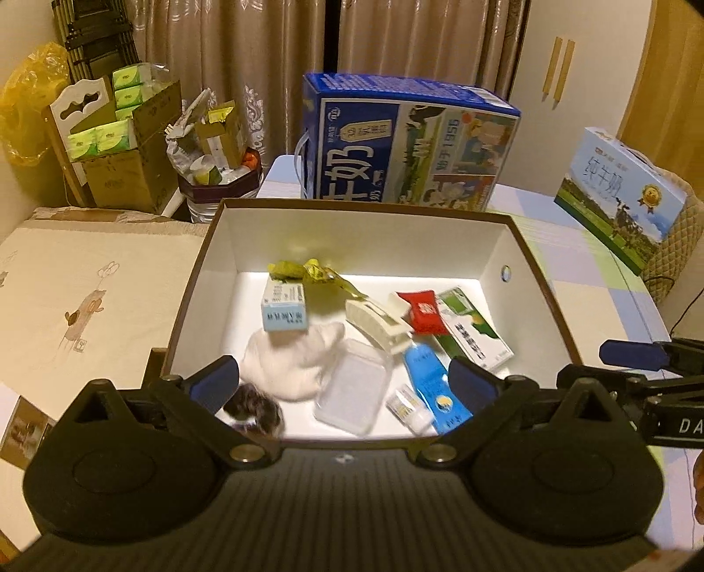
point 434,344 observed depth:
35 cm.
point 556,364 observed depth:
26 cm.
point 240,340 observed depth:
35 cm.
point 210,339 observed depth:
30 cm.
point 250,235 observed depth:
37 cm.
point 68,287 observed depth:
70 cm.
